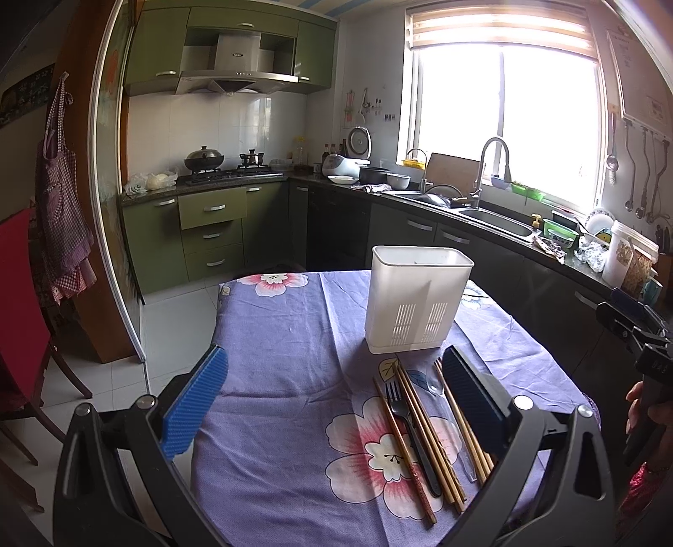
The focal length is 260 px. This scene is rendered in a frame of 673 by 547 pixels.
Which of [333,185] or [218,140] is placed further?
[218,140]

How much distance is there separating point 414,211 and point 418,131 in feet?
3.32

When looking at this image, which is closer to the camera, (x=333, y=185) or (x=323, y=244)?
(x=333, y=185)

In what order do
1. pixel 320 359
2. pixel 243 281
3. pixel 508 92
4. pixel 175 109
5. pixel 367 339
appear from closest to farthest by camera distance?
pixel 320 359
pixel 367 339
pixel 243 281
pixel 508 92
pixel 175 109

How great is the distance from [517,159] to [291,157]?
205.3 cm

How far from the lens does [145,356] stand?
113.2 cm

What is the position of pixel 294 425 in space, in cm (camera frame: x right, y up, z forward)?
(-4.8, -18.0, 27.3)

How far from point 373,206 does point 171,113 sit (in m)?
1.86

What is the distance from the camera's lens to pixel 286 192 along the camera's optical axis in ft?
6.38

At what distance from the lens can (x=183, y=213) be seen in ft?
4.71

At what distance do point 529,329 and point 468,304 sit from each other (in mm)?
525

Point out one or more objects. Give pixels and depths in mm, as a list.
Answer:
- chopsticks [425, 433]: 262 mm
- white holder [418, 311]: 358 mm

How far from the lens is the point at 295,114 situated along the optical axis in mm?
2225

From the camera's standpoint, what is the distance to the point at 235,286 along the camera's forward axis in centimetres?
55.8

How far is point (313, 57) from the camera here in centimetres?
167.2

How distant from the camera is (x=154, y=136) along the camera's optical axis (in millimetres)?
1516

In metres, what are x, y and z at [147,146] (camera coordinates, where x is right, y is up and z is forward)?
(-1.535, 1.065, 1.516)

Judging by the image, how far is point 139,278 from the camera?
1.48m
